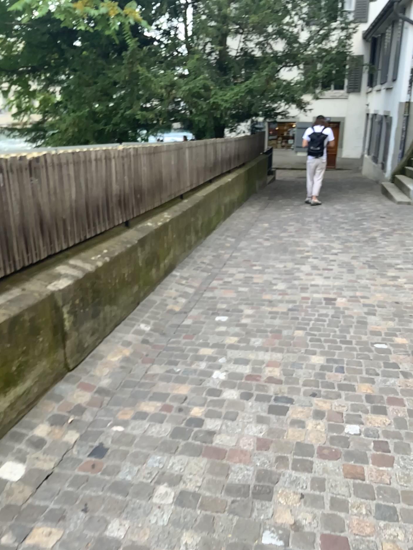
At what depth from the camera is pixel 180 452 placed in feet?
7.08

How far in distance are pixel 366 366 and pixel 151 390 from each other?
1.31m

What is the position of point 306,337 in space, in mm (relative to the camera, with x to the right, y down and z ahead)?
(708, 447, 3348)

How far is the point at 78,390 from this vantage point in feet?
8.73

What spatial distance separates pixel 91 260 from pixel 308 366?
61.4 inches

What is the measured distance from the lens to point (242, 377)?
2.82 m

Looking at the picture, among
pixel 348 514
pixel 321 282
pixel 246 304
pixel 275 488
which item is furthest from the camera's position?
pixel 321 282

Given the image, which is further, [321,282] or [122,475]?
[321,282]

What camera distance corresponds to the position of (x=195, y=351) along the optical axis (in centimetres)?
319

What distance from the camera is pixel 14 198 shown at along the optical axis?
2398 mm

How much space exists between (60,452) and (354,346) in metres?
1.98

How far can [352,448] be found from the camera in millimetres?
2147

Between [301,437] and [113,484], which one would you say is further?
[301,437]

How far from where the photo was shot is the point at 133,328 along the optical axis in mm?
3564

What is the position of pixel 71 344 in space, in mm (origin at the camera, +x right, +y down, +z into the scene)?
(-809, 418, 2834)

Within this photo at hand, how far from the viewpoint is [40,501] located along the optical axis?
1873 millimetres

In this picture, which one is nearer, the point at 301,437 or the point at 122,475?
the point at 122,475

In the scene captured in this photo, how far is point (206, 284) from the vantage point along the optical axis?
4595 millimetres

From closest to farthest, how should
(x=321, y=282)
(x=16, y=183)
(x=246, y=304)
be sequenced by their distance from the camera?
(x=16, y=183), (x=246, y=304), (x=321, y=282)

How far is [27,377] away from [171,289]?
220cm

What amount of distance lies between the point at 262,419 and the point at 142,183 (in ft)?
8.84

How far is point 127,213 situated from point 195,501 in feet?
8.73

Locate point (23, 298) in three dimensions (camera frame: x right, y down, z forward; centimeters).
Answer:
(-93, 12, 240)
